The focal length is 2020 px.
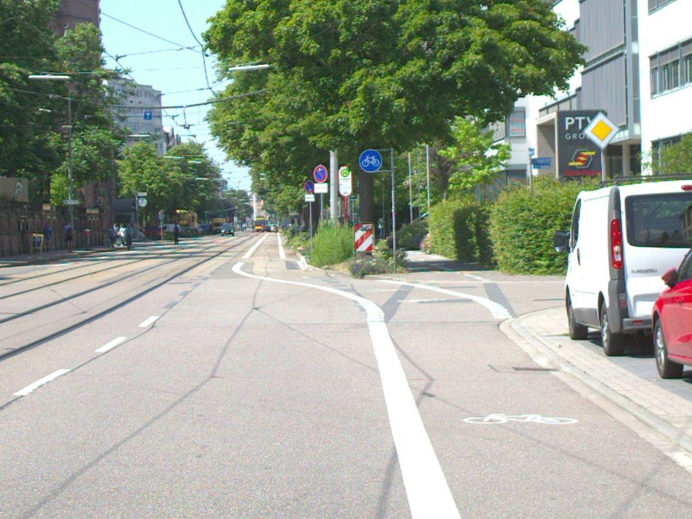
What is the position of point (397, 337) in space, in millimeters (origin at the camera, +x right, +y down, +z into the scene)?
(685, 1036, 27116)

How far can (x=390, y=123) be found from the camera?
173 feet

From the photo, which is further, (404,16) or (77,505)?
(404,16)

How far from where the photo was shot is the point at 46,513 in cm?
1073

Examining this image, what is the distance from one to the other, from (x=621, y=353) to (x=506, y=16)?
1288 inches

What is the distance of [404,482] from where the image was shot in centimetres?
1217

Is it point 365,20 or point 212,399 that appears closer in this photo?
point 212,399

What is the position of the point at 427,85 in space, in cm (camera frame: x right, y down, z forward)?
(217, -459, 5354)

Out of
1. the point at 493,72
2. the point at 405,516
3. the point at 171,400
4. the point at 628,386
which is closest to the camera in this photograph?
the point at 405,516

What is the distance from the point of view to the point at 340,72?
5510 centimetres

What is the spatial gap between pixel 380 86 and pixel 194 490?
4086 cm

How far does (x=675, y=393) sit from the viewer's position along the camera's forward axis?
720 inches

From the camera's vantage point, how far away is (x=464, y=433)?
1517cm

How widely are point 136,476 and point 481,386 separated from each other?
7929 mm

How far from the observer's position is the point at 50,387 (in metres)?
18.9

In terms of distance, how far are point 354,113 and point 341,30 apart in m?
3.72

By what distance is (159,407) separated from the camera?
17.2 metres

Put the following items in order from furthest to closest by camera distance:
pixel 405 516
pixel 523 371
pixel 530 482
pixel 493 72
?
pixel 493 72 → pixel 523 371 → pixel 530 482 → pixel 405 516

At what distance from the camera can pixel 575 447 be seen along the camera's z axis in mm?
14200

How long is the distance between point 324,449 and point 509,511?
313cm

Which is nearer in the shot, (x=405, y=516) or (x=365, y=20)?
(x=405, y=516)

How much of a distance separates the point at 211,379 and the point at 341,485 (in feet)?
27.4

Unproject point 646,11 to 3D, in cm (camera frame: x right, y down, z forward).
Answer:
(1138, -934, 7675)
